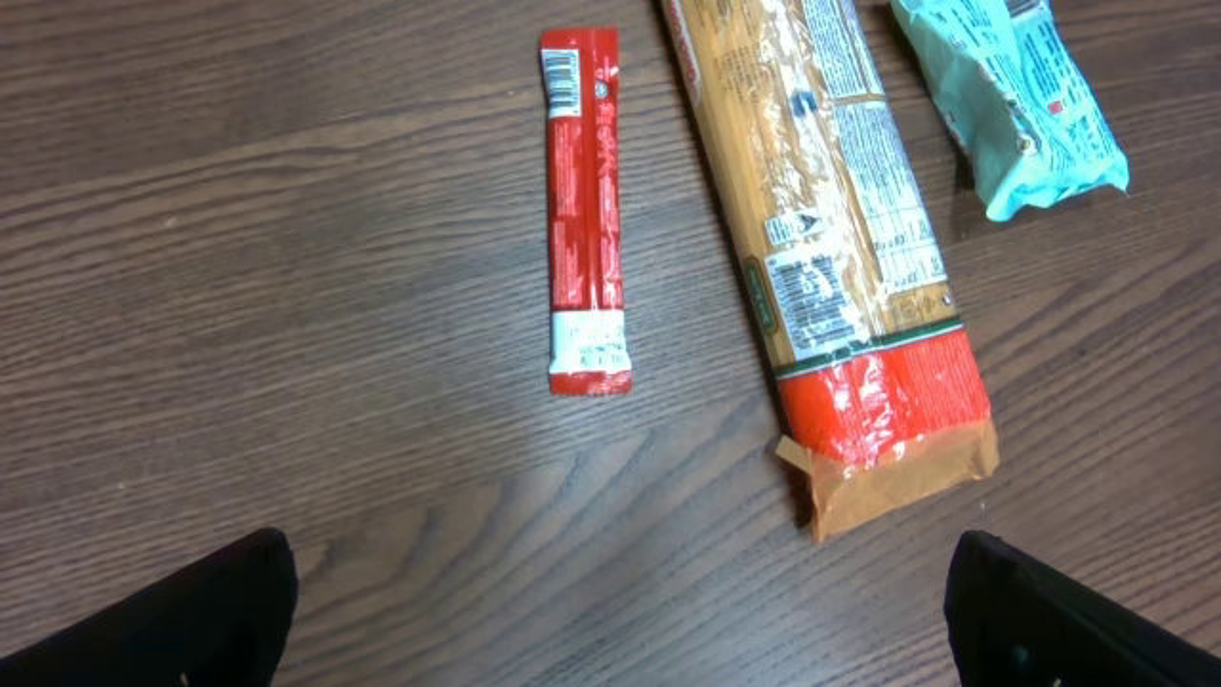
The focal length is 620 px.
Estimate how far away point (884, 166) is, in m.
0.253
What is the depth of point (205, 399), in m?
0.233
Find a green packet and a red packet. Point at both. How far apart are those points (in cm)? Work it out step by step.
Green packet: pixel (1015, 102), depth ~ 26.5 cm
Red packet: pixel (592, 365), depth ~ 25.0 cm
Gap in the image plane ~ 21.5 cm
Depth gap = 26.5 - 25.0 = 1.5 cm
Straight-line distance = sqrt(gap in the image plane**2 + depth gap**2) = sqrt(21.5**2 + 1.5**2) = 21.6 cm
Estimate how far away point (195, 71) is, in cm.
24.7
